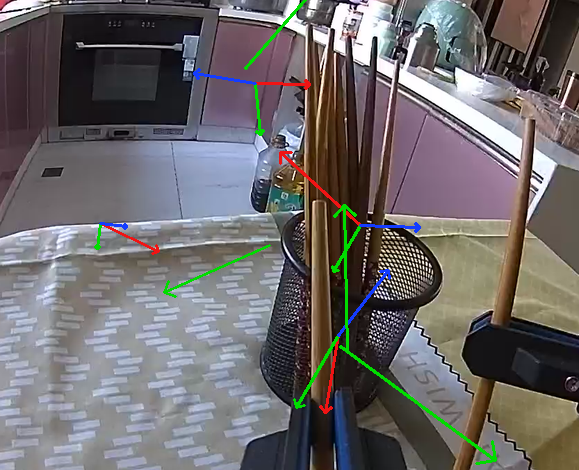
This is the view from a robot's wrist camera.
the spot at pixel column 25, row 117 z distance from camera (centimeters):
170.7
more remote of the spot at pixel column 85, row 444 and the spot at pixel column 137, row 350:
spot at pixel column 137, row 350
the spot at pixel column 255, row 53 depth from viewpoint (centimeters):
219.7
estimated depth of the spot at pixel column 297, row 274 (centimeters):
20.7
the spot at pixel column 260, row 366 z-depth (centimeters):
26.2
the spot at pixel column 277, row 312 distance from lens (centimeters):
23.6
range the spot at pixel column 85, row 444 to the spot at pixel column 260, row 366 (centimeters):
12.0
